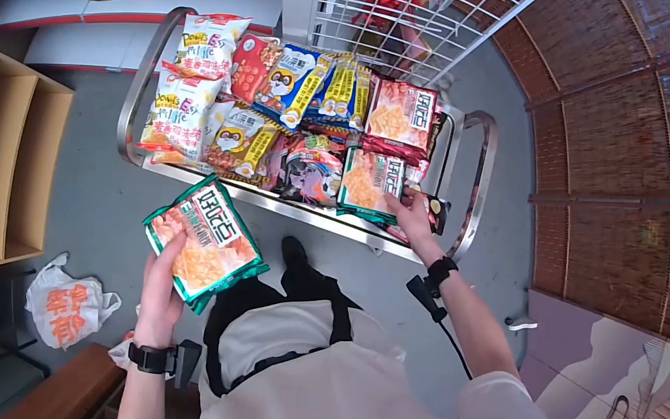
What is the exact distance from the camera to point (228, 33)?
54.1 cm

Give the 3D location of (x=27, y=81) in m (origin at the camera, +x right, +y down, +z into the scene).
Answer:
(-1.233, -0.588, 0.825)

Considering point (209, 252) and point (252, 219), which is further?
point (252, 219)

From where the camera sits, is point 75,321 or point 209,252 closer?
point 209,252

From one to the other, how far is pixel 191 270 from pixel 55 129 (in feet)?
4.719

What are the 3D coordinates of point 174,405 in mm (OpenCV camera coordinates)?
(-469, 598, 773)

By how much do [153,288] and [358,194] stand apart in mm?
421

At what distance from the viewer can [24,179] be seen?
0.983m

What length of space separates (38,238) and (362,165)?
163.5 centimetres

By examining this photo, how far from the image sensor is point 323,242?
141.0cm

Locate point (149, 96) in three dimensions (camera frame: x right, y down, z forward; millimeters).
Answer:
(-361, -237, 553)

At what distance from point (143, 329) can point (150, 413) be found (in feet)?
0.389

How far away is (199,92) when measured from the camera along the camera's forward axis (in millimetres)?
530

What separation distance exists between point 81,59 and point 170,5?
2.412ft

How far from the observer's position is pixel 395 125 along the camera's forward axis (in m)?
0.594

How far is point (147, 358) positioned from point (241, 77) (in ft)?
1.749

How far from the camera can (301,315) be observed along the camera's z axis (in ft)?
1.530

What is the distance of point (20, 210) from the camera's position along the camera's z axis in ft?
3.254

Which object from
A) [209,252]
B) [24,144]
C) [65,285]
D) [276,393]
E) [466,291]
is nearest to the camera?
[276,393]

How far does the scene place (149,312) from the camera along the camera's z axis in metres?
0.350

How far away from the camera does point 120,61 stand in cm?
108.7

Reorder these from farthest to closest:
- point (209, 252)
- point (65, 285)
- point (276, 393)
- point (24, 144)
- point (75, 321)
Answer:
point (65, 285)
point (75, 321)
point (24, 144)
point (209, 252)
point (276, 393)

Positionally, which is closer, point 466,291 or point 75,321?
point 466,291
